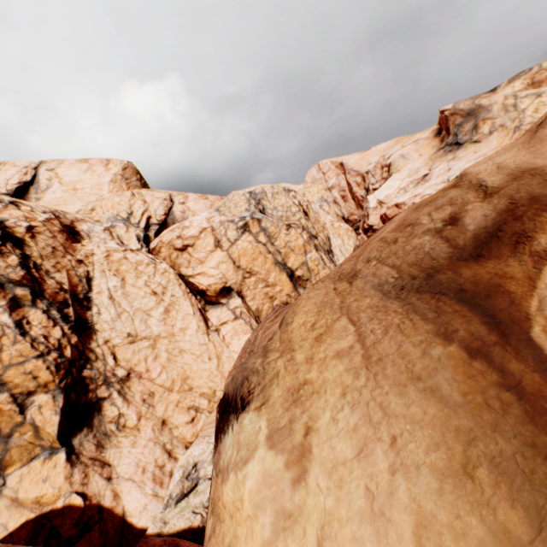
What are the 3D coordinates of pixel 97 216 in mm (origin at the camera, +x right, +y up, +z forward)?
(-18018, 5803, 27922)

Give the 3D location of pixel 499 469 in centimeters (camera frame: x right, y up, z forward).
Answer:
(133, -115, 161)

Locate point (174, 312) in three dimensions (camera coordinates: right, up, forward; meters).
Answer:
(-9.31, -3.67, 25.78)

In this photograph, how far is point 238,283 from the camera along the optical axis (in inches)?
1166

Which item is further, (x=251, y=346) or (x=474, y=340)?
(x=251, y=346)

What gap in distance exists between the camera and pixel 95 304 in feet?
70.8

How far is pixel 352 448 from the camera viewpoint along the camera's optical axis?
1.99 meters

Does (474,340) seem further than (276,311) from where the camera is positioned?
No

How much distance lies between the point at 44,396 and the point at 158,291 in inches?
449

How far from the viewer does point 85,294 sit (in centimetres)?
2139

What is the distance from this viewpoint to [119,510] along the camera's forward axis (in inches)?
587

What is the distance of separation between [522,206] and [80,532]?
21540mm

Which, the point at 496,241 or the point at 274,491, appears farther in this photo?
the point at 496,241

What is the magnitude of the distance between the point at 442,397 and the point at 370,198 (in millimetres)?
34606

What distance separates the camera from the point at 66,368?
680 inches

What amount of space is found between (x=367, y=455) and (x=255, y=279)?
95.0ft

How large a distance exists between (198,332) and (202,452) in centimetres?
1048

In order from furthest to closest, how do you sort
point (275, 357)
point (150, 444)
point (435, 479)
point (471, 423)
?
point (150, 444)
point (275, 357)
point (471, 423)
point (435, 479)

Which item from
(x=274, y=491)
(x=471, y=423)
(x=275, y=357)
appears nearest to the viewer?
(x=471, y=423)

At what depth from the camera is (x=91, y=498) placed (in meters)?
14.9

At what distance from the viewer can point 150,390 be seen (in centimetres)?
2084

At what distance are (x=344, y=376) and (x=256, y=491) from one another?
1126 mm

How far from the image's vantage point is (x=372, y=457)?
1.89 meters
